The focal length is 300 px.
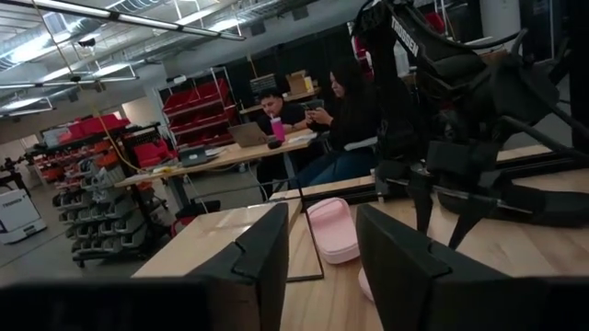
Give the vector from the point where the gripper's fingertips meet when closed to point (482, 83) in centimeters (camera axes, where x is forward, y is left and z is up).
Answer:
(21.5, -19.5, 11.3)

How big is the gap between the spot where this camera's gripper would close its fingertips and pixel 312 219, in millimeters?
543

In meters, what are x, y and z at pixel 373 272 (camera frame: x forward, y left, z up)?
(0.090, -0.023, -0.032)

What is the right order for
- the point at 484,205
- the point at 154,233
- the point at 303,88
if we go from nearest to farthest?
1. the point at 484,205
2. the point at 154,233
3. the point at 303,88

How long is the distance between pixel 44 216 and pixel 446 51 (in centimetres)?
603.2

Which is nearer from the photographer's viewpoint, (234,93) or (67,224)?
(67,224)

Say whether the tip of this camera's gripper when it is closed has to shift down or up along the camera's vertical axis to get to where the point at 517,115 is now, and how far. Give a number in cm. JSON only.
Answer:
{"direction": "up", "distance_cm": 7.3}

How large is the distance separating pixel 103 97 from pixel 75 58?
68.0 cm

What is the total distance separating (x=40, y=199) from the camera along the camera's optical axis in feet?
15.38

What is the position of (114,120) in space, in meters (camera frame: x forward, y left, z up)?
(2.652, 1.632, 0.424)

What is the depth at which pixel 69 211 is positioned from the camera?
2750 millimetres

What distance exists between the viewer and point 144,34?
4.75 meters

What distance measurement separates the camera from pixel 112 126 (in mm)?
2591

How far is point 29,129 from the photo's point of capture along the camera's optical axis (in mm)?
4720

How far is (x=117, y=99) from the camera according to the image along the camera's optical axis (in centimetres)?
494.9

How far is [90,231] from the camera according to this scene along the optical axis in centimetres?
276.3

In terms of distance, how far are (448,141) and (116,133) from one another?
113.14 inches

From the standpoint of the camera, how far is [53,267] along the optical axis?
3.07 metres

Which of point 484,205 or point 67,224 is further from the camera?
point 67,224

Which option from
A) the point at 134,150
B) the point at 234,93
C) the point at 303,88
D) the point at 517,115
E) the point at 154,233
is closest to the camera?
the point at 517,115

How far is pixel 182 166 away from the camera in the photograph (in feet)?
7.48

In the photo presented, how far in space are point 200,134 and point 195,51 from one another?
1.54 m

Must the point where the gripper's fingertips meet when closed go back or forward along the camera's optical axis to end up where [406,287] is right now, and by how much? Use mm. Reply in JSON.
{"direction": "back", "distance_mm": 40}

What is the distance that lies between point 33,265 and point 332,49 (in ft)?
15.39

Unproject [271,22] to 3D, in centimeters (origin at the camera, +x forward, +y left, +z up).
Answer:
(472.9, 39.2, 232.5)

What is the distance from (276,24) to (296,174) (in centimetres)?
335.6

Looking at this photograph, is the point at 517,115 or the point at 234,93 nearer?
the point at 517,115
